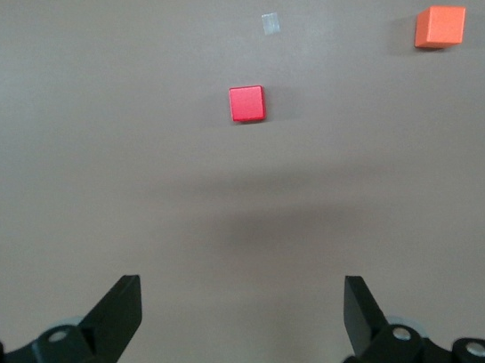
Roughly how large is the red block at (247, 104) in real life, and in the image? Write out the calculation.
True size: about 4.9 cm
Opposite edges: (245, 86), (249, 120)
Apparent size = sqrt((249 - 245)^2 + (120 - 86)^2) = 34 px
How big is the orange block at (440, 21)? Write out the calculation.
True size: about 5.5 cm
Opposite edges: (439, 47), (441, 5)
Apparent size = sqrt((441 - 439)^2 + (47 - 5)^2) = 42 px
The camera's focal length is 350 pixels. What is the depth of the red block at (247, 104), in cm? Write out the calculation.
Distance from the camera = focal length * true size / apparent size = 350 * 4.9 / 34 = 50.4 cm
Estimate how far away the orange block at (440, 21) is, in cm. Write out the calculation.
Distance from the camera = focal length * true size / apparent size = 350 * 5.5 / 42 = 45.8 cm
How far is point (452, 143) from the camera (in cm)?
54.8
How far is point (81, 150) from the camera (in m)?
0.574
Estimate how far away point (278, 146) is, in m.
0.560
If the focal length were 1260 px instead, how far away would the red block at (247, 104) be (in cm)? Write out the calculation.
Distance from the camera = focal length * true size / apparent size = 1260 * 4.9 / 34 = 181.6 cm
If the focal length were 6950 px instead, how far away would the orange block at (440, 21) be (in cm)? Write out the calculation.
Distance from the camera = focal length * true size / apparent size = 6950 * 5.5 / 42 = 910.1 cm
